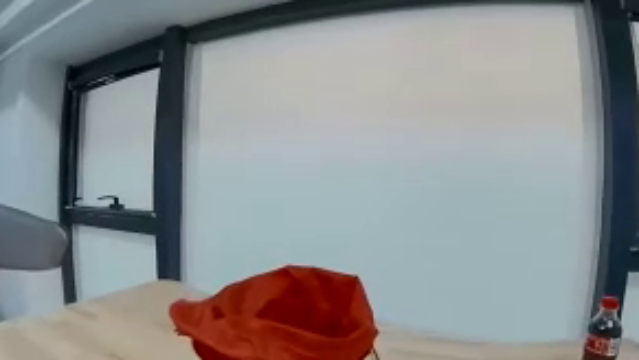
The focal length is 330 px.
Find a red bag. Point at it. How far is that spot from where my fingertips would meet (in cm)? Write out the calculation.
Where the fingertips would meet: pixel (303, 358), depth ~ 10.7 cm
Red bag: pixel (323, 301), depth ~ 35.0 cm
Ahead = object depth - fingertip depth = 35.0 - 10.7 = 24.3 cm
Right of the fingertips ~ 0.7 cm
Down from the fingertips ~ 5.5 cm
Straight-line distance = sqrt(ahead**2 + right**2 + down**2) = sqrt(24.3**2 + 0.7**2 + 5.5**2) = 24.9 cm
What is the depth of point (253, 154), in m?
1.293
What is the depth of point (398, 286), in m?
1.101
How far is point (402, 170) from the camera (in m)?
1.089
